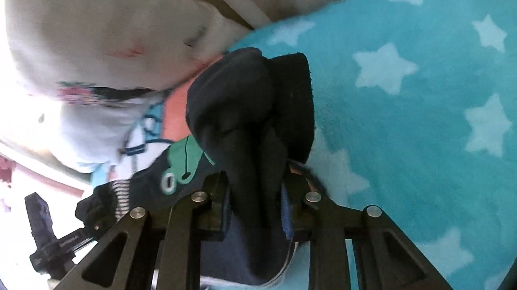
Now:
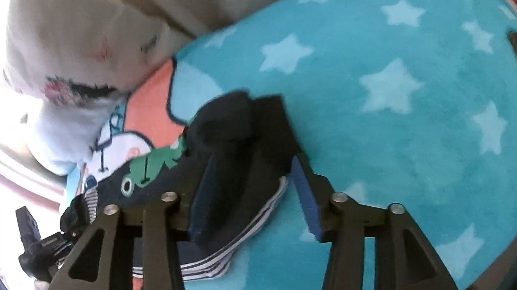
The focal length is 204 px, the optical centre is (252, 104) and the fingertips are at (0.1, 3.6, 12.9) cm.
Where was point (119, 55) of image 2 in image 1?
[155, 50]
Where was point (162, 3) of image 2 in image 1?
out of view
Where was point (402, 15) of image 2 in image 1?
[490, 35]
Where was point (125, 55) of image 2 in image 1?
[163, 50]
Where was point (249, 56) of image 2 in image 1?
[338, 63]
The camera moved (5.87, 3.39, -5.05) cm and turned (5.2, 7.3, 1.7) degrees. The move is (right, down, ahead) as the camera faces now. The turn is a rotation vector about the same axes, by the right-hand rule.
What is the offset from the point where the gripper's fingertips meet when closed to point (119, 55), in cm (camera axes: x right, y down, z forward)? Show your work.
Match in image 1: (155, 50)
Lens distortion: too large to triangulate
Depth by eye: about 23.9 cm
Right of the camera: about -18.8 cm
Down from the camera: about -7.0 cm
Offset = (right, down, depth) - fingertips = (-18.8, -7.0, 23.9) - (0.1, 3.6, 12.9) = (-18.9, -10.6, 11.0) cm
Between the fingers? no
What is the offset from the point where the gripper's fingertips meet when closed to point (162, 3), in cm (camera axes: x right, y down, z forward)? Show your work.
Match in image 1: out of view, so can't triangulate
Depth by eye: about 24.4 cm
Right of the camera: about -12.8 cm
Down from the camera: about -14.4 cm
Offset = (right, down, depth) - fingertips = (-12.8, -14.4, 24.4) - (0.1, 3.6, 12.9) = (-12.9, -18.0, 11.5) cm
Between the fingers? no
